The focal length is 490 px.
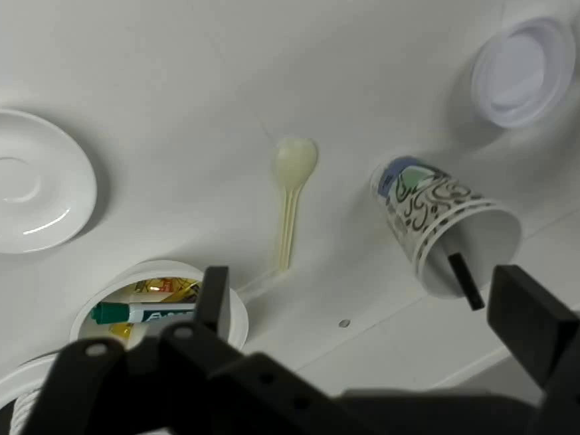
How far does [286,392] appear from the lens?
8.8 centimetres

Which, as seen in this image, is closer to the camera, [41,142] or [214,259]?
[41,142]

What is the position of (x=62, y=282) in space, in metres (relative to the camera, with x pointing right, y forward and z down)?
(-0.203, 0.425, 0.058)

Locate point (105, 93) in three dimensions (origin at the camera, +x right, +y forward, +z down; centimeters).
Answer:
(-13.4, 34.8, -8.9)

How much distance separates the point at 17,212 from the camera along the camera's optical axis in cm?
36.6

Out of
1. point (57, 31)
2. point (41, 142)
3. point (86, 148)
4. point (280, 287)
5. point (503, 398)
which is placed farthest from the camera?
point (280, 287)

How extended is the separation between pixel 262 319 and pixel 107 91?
29.2 cm

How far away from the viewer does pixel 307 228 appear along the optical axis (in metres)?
0.475

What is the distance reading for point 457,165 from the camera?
482 millimetres

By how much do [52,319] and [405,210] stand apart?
13.09 inches

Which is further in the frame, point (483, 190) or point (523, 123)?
point (483, 190)

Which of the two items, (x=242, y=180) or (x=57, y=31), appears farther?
(x=242, y=180)

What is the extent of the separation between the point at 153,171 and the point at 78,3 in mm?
132

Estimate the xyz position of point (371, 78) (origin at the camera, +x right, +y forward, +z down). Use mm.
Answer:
(66, 402, -114)

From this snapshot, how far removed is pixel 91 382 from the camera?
9.5cm

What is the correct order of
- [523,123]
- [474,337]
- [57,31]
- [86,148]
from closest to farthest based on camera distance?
[57,31]
[86,148]
[523,123]
[474,337]

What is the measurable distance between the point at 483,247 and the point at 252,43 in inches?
9.59

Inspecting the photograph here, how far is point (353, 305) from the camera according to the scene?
1.848 ft

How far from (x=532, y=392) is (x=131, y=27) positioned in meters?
0.493

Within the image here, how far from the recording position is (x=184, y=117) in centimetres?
37.5

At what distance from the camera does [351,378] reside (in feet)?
1.904

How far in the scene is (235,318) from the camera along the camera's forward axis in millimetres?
464

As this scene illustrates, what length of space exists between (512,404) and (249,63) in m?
0.319
